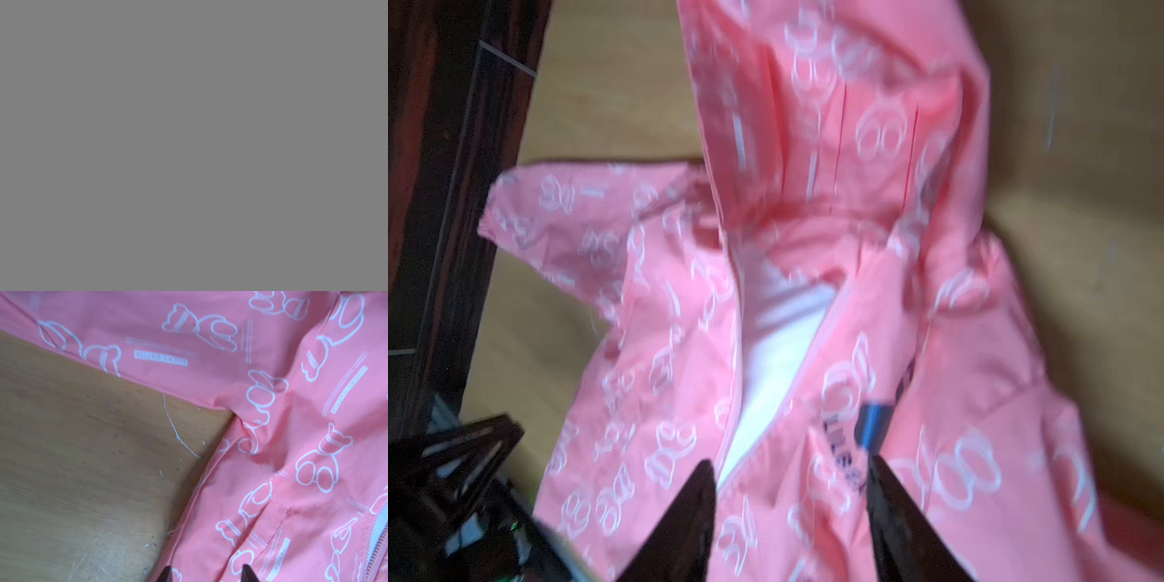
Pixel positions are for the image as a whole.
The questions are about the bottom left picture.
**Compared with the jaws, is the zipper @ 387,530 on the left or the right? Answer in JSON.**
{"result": "right"}

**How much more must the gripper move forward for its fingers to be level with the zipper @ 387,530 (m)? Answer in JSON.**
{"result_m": 0.090}

